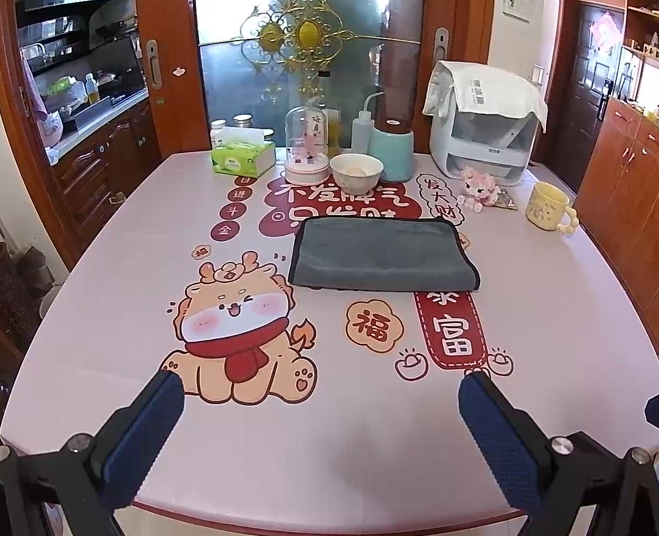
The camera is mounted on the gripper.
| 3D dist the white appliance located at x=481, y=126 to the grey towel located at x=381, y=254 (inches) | 17.9 |
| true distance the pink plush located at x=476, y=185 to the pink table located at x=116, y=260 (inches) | 29.7 |
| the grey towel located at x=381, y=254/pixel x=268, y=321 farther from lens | grey towel located at x=381, y=254 |
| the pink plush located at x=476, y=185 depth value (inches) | 25.7 |
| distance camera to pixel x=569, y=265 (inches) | 21.8 |
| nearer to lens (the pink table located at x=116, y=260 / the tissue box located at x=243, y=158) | pink table |
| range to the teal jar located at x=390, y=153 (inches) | 27.3 |
